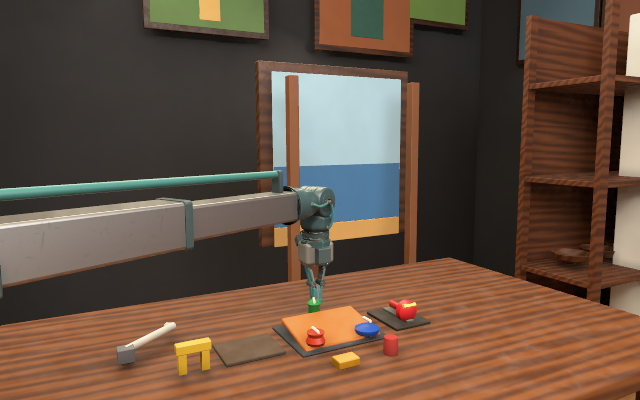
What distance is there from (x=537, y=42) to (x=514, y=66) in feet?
4.272

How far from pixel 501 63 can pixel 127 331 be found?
3432mm

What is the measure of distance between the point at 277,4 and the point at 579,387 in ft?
9.153

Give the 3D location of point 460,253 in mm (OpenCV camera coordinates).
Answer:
(1165, 444, 3950)

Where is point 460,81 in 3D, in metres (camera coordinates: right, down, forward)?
(1.107, -0.934, 3.754)

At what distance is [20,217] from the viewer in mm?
597

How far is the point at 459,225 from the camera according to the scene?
3.912 metres

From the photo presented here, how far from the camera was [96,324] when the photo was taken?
1.079m

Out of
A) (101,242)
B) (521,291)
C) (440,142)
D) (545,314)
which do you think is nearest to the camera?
(101,242)

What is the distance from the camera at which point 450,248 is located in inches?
153.29

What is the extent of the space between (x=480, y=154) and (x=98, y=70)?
2.844 meters

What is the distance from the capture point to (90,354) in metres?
0.927

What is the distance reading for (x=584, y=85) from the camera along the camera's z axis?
2.145m

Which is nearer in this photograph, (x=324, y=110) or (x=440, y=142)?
(x=324, y=110)

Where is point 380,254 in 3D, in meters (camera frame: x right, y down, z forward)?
(0.455, 0.410, 3.579)

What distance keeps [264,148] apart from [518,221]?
1371 mm

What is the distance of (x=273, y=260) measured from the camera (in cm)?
318.3

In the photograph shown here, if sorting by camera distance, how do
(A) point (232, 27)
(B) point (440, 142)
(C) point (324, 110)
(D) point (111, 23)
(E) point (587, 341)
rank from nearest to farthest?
(E) point (587, 341), (C) point (324, 110), (D) point (111, 23), (A) point (232, 27), (B) point (440, 142)

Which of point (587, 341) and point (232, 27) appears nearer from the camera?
point (587, 341)

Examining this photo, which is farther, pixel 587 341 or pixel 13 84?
pixel 13 84

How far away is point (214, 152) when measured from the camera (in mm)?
2925

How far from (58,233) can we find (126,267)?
2332 mm

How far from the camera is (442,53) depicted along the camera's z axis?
364.3 cm
